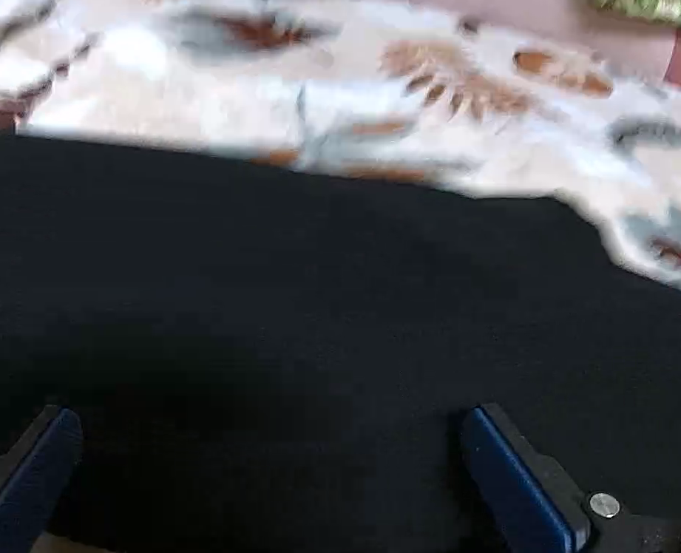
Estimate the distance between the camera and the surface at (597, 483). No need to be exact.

113 mm

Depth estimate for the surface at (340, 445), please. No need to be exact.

108 mm

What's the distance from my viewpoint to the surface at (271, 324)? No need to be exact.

121 mm

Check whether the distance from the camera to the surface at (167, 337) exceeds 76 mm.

yes

